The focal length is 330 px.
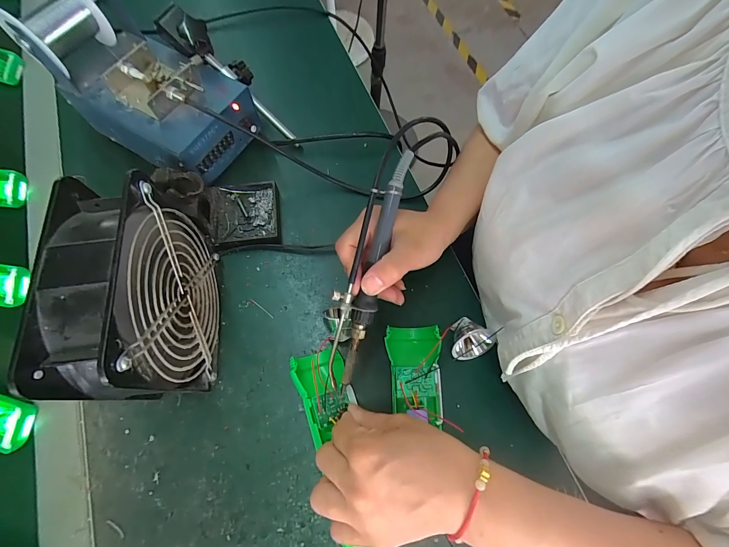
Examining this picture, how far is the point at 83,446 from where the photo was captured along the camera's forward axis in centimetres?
28.5

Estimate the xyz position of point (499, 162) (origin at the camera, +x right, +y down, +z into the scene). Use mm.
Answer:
(117, -95, 284)

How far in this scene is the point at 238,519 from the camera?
27.5cm

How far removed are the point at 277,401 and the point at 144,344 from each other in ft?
0.46

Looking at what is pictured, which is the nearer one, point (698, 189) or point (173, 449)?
point (698, 189)

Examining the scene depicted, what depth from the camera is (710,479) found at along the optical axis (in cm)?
16.5

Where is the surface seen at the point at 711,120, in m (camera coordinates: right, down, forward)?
(0.162, -0.072, 0.154)

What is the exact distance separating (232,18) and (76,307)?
17.08 inches

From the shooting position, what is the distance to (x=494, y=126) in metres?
0.33

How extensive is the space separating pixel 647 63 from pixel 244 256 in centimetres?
34.6

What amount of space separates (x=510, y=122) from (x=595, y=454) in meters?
0.28

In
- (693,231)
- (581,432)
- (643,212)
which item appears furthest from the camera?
(581,432)

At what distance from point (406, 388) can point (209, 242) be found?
242 millimetres

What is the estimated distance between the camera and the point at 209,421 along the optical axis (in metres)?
0.30

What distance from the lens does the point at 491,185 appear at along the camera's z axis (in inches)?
11.62

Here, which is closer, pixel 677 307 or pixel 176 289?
pixel 677 307

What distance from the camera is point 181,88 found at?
0.31 m

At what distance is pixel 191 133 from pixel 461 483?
0.37 m

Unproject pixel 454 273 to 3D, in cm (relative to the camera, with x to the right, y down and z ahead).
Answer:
(9.7, 0.0, 35.6)

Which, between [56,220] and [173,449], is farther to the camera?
[173,449]

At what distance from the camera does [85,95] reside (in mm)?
313

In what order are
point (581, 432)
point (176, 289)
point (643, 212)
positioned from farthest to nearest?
point (176, 289) > point (581, 432) > point (643, 212)

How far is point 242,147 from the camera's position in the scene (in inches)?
15.20
